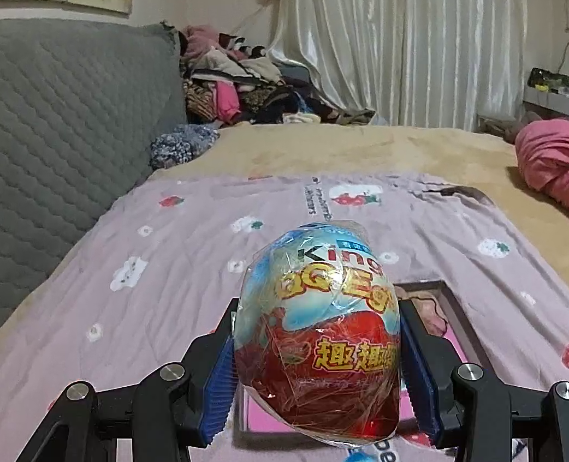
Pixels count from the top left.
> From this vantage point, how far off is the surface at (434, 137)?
approx. 1.380 meters
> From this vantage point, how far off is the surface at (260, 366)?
approx. 0.086 meters
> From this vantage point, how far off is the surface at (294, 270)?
approx. 0.092 meters
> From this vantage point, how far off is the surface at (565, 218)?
approx. 0.675 meters
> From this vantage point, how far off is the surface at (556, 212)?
approx. 0.707 meters
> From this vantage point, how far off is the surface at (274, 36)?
approx. 2.335 meters
